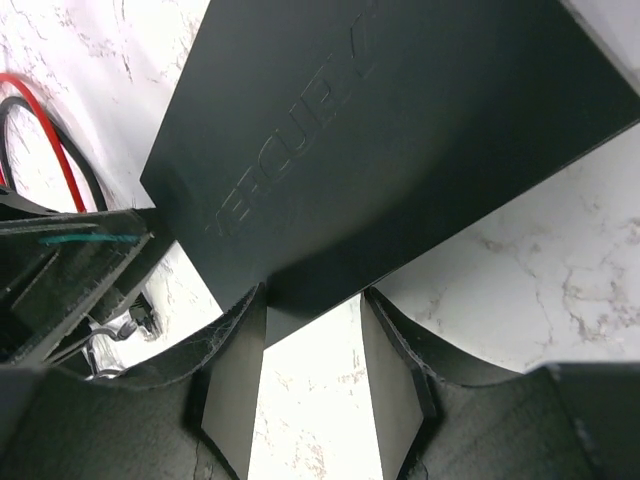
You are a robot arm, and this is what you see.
distance from the black box located at (420, 120) to the spot at pixel (541, 216)	0.044 m.
the black box located at (420, 120) distance from lens	0.091 m.
greater camera distance (the spot at pixel (218, 427), the spot at pixel (261, 172))	The spot at pixel (261, 172).
farther object (the spot at pixel (151, 282) | the spot at pixel (509, 313))	The spot at pixel (151, 282).
distance the spot at pixel (151, 282) to the spot at pixel (218, 427)	0.222 m.
the spot at pixel (566, 54) or the spot at pixel (541, 216) in front	The spot at pixel (566, 54).
